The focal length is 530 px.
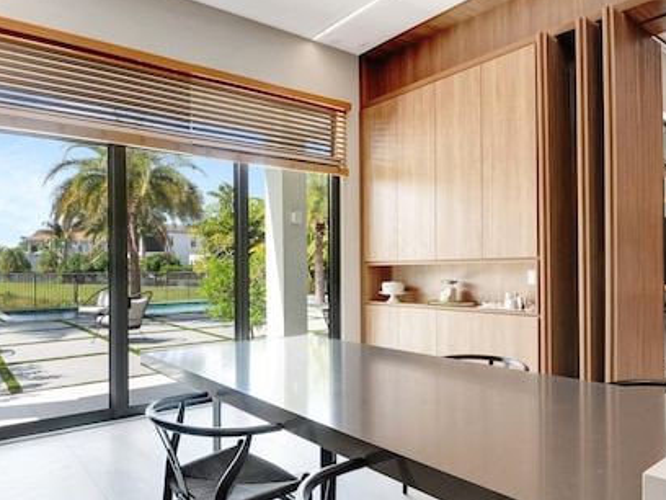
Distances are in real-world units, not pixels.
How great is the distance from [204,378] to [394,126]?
3.74 metres

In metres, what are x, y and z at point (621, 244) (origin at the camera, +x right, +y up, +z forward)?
(1.95, 0.04, 3.90)

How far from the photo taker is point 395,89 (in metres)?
5.37

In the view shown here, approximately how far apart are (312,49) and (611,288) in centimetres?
327

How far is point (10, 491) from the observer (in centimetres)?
265

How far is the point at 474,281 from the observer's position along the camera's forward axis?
16.5 ft

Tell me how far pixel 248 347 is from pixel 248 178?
218cm

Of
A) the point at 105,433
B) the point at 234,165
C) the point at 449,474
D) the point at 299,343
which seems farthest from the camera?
the point at 234,165

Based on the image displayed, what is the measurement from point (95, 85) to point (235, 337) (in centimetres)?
236

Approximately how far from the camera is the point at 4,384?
11.4 ft

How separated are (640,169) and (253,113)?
3029 mm

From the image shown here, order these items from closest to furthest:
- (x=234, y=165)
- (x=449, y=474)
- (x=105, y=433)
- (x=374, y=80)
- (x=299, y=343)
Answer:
(x=449, y=474)
(x=299, y=343)
(x=105, y=433)
(x=234, y=165)
(x=374, y=80)

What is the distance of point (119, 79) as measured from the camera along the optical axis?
3.85 metres

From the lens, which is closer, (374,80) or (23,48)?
(23,48)

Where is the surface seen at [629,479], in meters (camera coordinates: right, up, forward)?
(0.60, -0.47, 1.16)

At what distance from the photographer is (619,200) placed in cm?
390

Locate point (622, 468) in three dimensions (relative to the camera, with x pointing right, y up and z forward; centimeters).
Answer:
(62, -47, 123)

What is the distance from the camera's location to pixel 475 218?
454 centimetres

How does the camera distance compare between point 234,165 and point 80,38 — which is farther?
point 234,165

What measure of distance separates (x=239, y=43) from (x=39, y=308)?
2.73 metres

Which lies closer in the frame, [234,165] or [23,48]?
[23,48]

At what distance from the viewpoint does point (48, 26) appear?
11.5ft

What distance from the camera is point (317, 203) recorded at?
5.42 m
